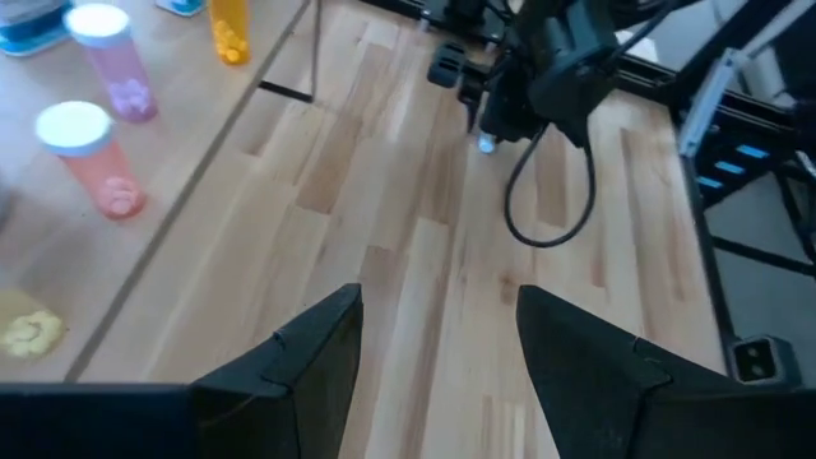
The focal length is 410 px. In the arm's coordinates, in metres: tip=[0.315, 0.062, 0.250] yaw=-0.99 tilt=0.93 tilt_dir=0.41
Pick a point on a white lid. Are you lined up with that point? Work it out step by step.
White lid: pixel (72, 126)
Going straight down, the gripper lands at: (350, 430)
Error right in the picture ≈ -0.148 m
Error up in the picture ≈ 0.089 m
Picture right, in the arm's axes = (cos(yaw), sin(yaw)) = (cos(-0.99), sin(-0.99)) = (0.549, -0.836)
Picture up, in the arm's axes = (-sin(yaw), cos(yaw)) = (0.836, 0.549)
Move = error right × picture right + error up × picture up = -0.148 × (0.549, -0.836) + 0.089 × (0.836, 0.549) = (-0.007, 0.173) m
Target = tip + move = (0.315, 0.062) + (-0.007, 0.173) = (0.308, 0.235) m
Distance to move = √((-0.007)² + 0.173²) = 0.173 m
Lined up (within 0.02 m)? 0.173 ≥ 0.02, so no
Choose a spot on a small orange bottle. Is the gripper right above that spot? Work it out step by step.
Small orange bottle: pixel (225, 29)
Going straight down, the gripper lands at: (350, 430)
Error right in the picture ≈ -0.120 m
Error up in the picture ≈ 0.220 m
Picture right, in the arm's axes = (cos(yaw), sin(yaw)) = (cos(-0.99), sin(-0.99)) = (0.549, -0.836)
Picture up, in the arm's axes = (-sin(yaw), cos(yaw)) = (0.836, 0.549)
Move = error right × picture right + error up × picture up = -0.120 × (0.549, -0.836) + 0.220 × (0.836, 0.549) = (0.118, 0.221) m
Target = tip + move = (0.315, 0.062) + (0.118, 0.221) = (0.433, 0.283) m
Distance to move = √(0.118² + 0.221²) = 0.251 m
Lined up (within 0.02 m)? 0.251 ≥ 0.02, so no
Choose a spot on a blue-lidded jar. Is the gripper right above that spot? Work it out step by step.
Blue-lidded jar: pixel (32, 29)
Going straight down, the gripper lands at: (350, 430)
Error right in the picture ≈ -0.226 m
Error up in the picture ≈ 0.194 m
Picture right, in the arm's axes = (cos(yaw), sin(yaw)) = (cos(-0.99), sin(-0.99)) = (0.549, -0.836)
Picture up, in the arm's axes = (-sin(yaw), cos(yaw)) = (0.836, 0.549)
Move = error right × picture right + error up × picture up = -0.226 × (0.549, -0.836) + 0.194 × (0.836, 0.549) = (0.038, 0.295) m
Target = tip + move = (0.315, 0.062) + (0.038, 0.295) = (0.353, 0.357) m
Distance to move = √(0.038² + 0.295²) = 0.297 m
Lined up (within 0.02 m)? 0.297 ≥ 0.02, so no
